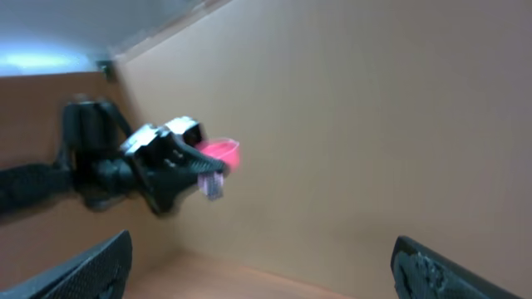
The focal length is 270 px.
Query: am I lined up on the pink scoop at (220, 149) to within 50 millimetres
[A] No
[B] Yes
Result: A
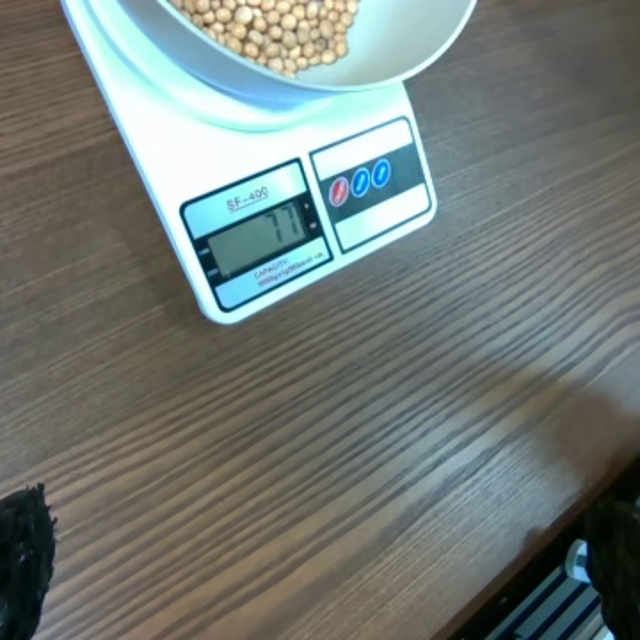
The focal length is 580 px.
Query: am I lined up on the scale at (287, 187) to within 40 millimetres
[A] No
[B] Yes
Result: B
